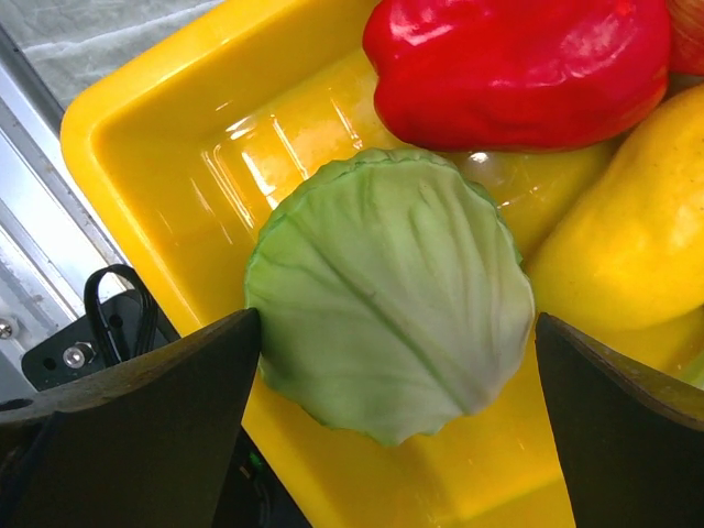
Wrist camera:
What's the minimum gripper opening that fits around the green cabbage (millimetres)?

82 millimetres

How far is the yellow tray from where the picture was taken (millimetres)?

183 millimetres

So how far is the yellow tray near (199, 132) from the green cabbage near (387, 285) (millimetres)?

108 millimetres

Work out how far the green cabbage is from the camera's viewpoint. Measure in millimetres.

134 millimetres

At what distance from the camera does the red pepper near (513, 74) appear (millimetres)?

132 millimetres

